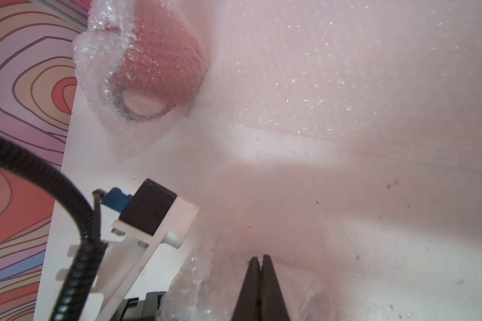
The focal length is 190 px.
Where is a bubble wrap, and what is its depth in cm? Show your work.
Pixel: (140, 56)
Endpoints: (81, 88), (193, 29)
Span in the image = √((193 − 81)² + (88 − 29)²) = 127 px
Real span ≈ 12.3 cm
Distance = focal length × real span ÷ span in the image = 190 × 12.3 ÷ 127 = 18.4 cm
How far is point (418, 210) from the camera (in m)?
0.134
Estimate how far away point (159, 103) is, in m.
0.215
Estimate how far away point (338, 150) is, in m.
0.162
